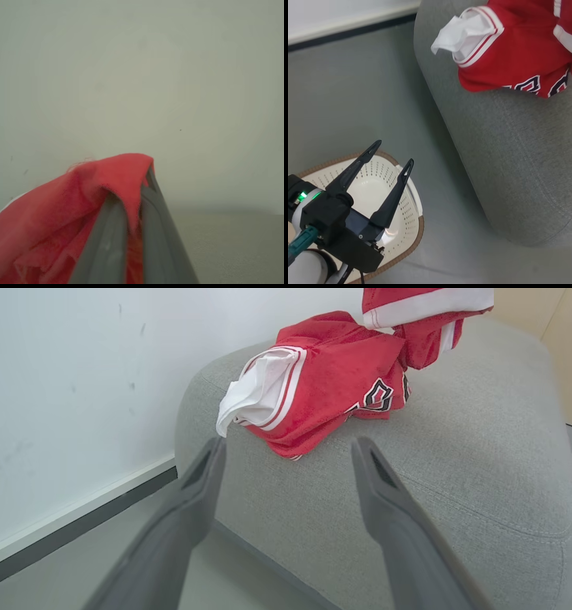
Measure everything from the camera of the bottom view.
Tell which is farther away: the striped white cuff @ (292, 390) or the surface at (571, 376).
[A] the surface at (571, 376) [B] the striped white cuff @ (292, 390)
A
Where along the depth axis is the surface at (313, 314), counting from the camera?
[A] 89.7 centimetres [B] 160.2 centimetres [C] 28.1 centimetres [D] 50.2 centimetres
A
